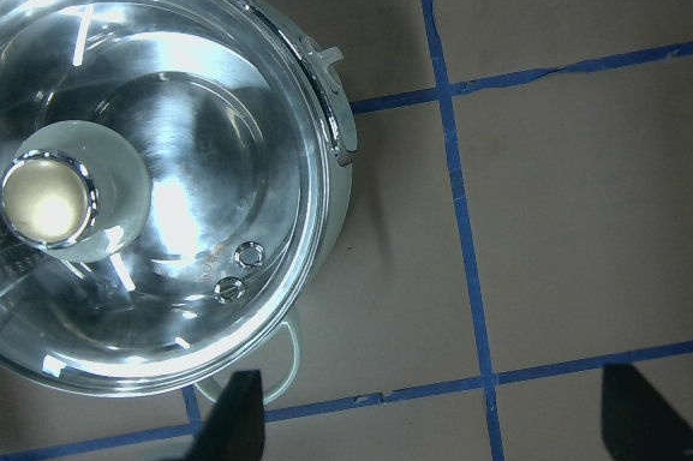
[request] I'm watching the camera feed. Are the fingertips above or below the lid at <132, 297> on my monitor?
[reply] In the camera image, the fingertips are below the lid at <132, 297>.
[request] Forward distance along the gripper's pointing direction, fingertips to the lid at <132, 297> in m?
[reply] The approach depth from the fingertips to the lid at <132, 297> is about 0.205 meters.
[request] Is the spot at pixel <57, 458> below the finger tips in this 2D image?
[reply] Yes.
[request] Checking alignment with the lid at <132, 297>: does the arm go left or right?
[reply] To center on the lid at <132, 297>, the arm must translate left.
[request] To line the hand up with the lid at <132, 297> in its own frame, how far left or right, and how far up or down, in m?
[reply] The in-plane displacement from the gripper axis to the lid at <132, 297> amounts to 0.181 meters left and 0.044 meters down.
